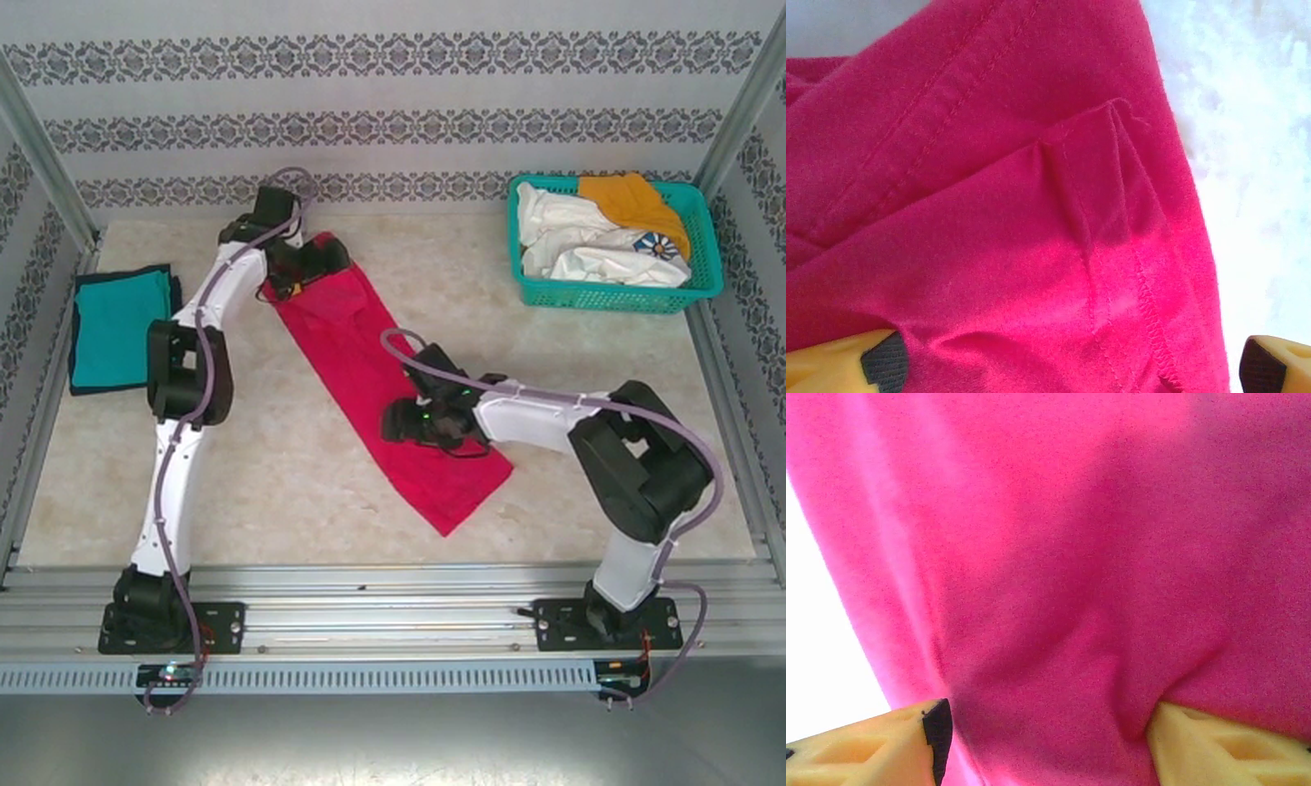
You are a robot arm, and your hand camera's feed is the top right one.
| the hemmed cloth seen at 1013,226 forward separation from the fingertips along the gripper's pointing direction | 0.028 m. |
| the hemmed cloth seen at 1013,226 left/right from fingers | 0.018 m to the left. |
